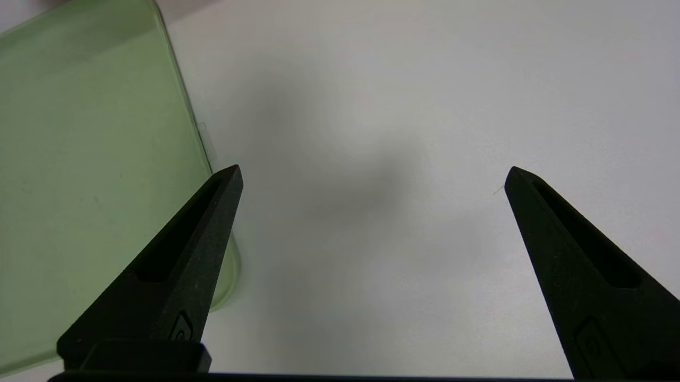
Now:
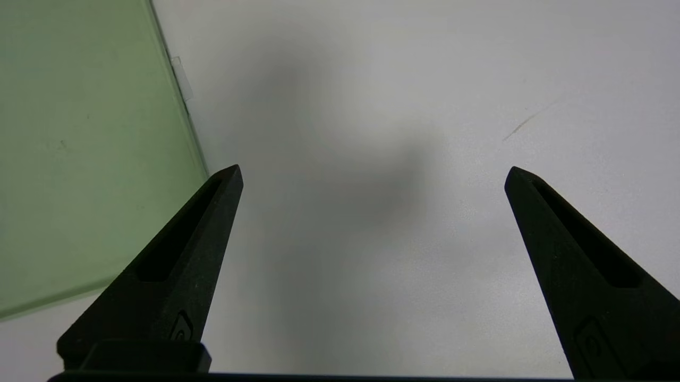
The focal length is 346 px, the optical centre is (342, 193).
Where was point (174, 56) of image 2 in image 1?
[200, 122]
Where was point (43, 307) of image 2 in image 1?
hidden
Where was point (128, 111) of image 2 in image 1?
[158, 170]
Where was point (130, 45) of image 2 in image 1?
[161, 113]
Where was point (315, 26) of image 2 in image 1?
[326, 97]
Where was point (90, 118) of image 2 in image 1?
[122, 176]
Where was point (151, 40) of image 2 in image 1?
[180, 108]
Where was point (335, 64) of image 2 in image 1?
[344, 130]
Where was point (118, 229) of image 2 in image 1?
hidden
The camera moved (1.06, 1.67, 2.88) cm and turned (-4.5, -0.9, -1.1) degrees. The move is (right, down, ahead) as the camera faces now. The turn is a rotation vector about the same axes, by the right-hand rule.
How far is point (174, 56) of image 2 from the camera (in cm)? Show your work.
Same point in image 1: (200, 122)
Lens distortion: small
Corrected for the turn = (200, 122) rotated by (4.5, 0.9, 1.1) degrees = (205, 91)
Parallax in y = 91 - 56 = 35 px
Pixels from centre = 91 - 193 = -102 px
Depth = (focal length * move down - pixels from centre * move ahead) / parallax = (346 * 1.67 - (-102) * 2.88) / 35 = (577.82 - (-293.76)) / 35 = 871.58 / 35 = 24.9 cm
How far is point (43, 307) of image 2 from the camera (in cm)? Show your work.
Same point in image 1: hidden, so can't triangulate
Estimated depth ~ 26.8 cm
